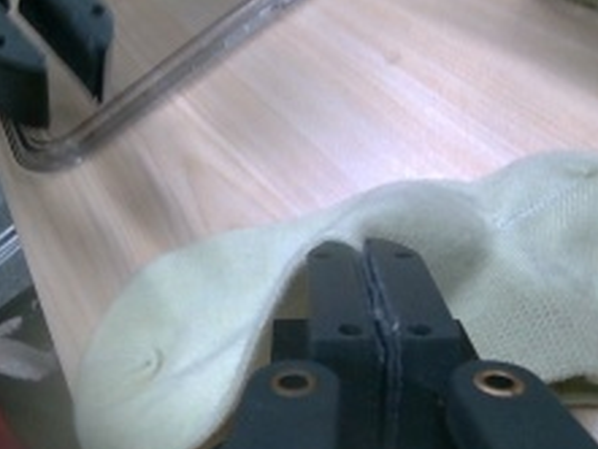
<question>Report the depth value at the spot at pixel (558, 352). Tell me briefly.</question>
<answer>Roughly 10.0 cm.</answer>
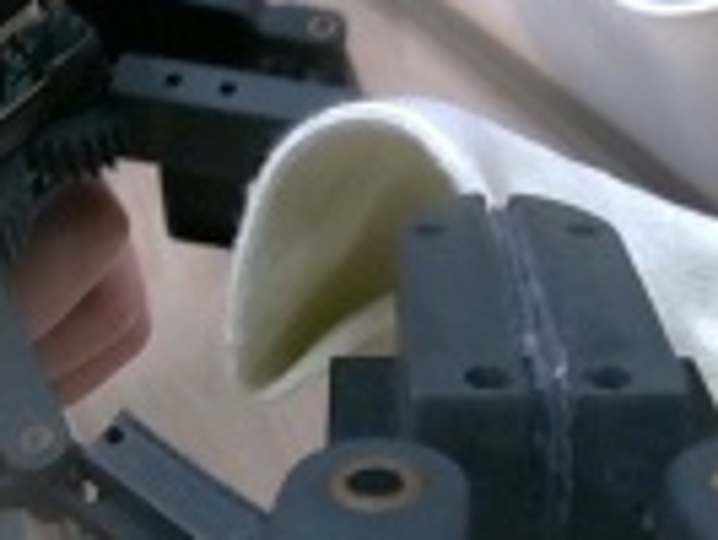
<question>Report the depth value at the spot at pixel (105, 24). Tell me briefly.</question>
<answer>Roughly 22.4 cm.</answer>
